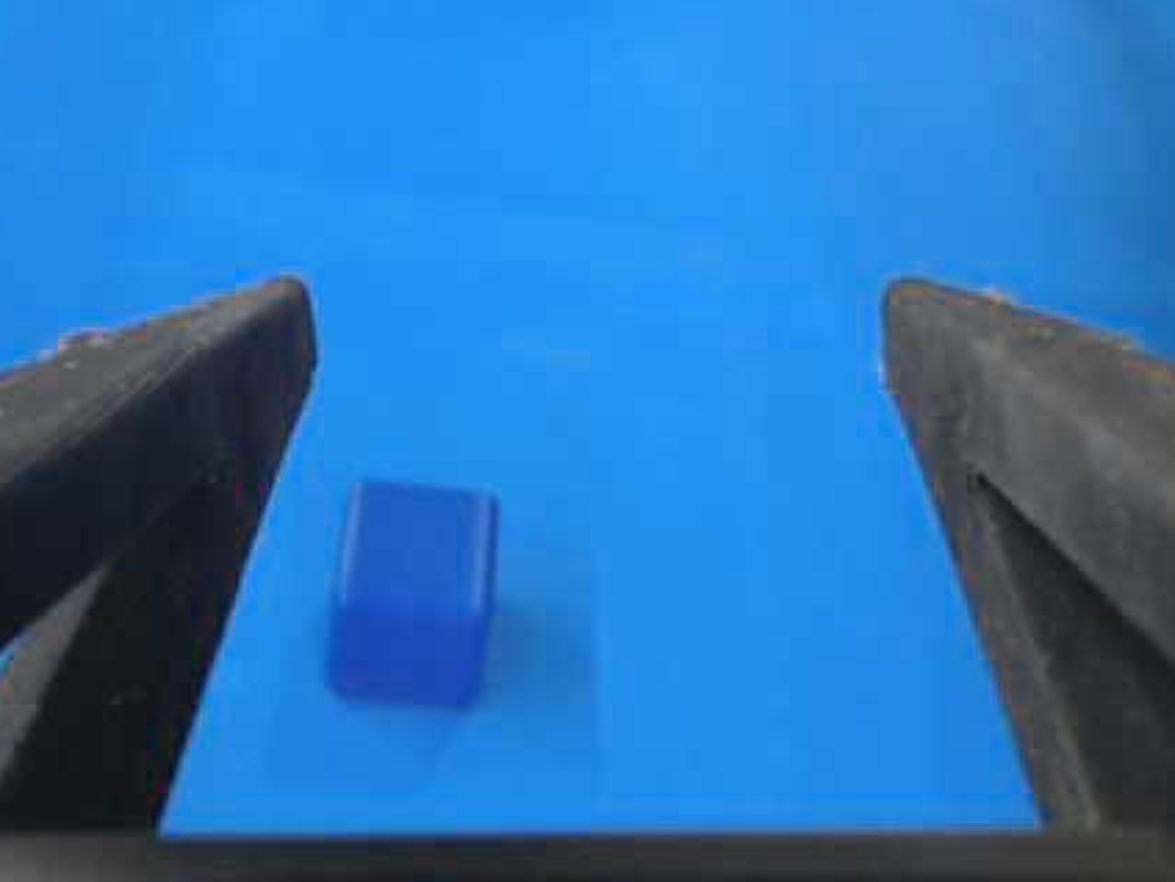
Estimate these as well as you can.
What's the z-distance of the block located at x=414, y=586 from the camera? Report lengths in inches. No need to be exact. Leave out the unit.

17

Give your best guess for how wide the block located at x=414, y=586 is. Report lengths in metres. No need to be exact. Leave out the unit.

0.04

